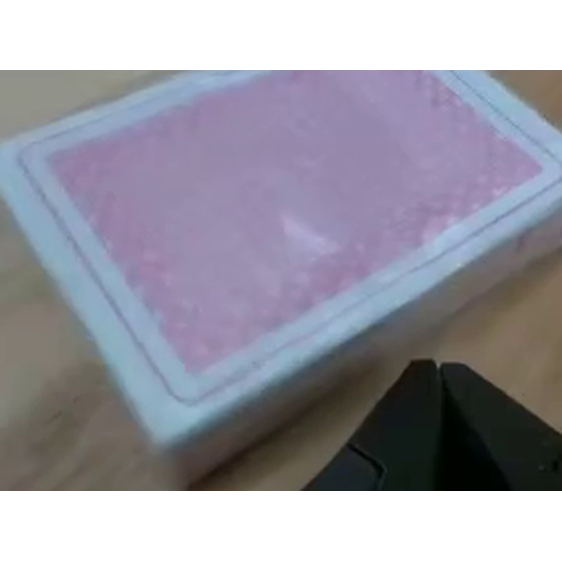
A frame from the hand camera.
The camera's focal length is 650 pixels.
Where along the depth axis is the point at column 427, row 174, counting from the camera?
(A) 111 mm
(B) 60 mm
A

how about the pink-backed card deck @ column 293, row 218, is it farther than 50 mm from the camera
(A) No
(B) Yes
B

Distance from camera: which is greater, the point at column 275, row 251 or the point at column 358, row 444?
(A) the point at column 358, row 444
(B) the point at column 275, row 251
B

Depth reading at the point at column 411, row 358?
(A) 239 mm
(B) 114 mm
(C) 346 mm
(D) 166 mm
B

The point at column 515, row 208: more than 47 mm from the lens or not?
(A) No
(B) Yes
B

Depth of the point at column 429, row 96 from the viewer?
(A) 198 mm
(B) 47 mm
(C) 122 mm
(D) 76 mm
C

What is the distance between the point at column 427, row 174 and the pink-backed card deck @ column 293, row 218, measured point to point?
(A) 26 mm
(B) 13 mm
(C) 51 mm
A

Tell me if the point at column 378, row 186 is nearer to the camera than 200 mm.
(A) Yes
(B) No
A

